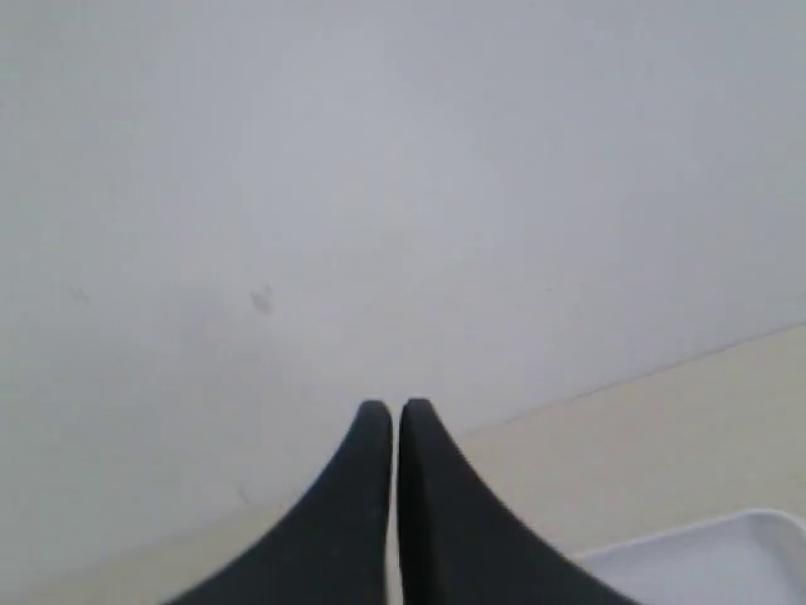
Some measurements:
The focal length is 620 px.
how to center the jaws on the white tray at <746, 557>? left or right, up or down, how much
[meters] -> 0.223 metres to the right, then 0.237 metres down
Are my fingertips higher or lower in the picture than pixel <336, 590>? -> higher
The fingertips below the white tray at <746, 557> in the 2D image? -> no
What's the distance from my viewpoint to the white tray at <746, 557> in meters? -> 0.400 metres
